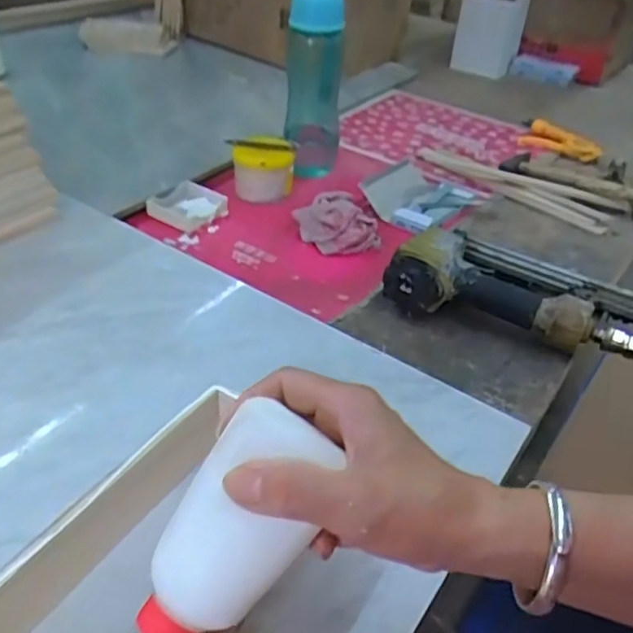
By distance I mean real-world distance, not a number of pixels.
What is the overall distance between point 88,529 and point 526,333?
42.6 centimetres

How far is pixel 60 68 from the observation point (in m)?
1.070

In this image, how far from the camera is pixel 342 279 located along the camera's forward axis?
0.703m

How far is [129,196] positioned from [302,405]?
0.571 m

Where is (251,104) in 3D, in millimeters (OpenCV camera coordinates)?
(-115, -377, 1117)

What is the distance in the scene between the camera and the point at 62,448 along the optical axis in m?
0.469

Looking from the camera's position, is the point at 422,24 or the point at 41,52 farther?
the point at 422,24

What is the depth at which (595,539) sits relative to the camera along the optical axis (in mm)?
292

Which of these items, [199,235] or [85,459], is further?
[199,235]

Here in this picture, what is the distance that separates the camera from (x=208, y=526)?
0.920 ft

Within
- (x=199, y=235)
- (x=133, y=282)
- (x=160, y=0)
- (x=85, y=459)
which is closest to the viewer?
(x=85, y=459)

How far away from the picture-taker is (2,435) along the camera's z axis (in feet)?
1.555

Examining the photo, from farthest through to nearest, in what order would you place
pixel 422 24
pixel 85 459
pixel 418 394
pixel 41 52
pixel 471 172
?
pixel 422 24, pixel 41 52, pixel 471 172, pixel 418 394, pixel 85 459

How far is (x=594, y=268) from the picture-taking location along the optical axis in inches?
28.89

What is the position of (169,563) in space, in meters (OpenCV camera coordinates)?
(-0.065, 0.109, 0.281)

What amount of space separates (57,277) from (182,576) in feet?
1.402

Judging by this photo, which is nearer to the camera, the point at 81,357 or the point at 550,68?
the point at 81,357

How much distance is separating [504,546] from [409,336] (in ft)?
1.141

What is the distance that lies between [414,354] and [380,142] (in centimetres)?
51.1

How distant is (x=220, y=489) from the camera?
28.0cm

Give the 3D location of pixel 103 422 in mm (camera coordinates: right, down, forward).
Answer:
(-166, 83, 495)

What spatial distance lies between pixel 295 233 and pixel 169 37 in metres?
0.709

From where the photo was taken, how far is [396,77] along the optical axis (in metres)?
1.277
